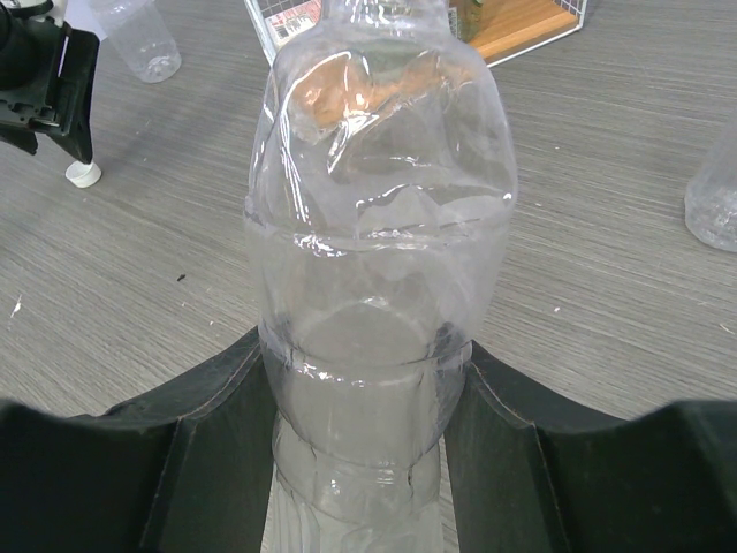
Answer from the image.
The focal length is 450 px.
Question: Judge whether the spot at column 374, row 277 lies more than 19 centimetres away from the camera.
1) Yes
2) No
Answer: 2)

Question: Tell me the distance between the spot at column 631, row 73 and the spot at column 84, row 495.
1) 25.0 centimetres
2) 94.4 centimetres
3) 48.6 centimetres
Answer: 3)

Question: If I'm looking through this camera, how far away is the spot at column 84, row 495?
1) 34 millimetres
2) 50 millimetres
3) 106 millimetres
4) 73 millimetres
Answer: 2)

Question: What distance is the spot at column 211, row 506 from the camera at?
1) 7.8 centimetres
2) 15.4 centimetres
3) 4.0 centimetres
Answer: 1)

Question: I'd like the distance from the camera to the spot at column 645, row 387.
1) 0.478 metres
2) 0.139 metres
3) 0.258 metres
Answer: 3)

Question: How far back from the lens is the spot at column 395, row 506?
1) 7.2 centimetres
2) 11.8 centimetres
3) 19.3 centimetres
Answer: 2)

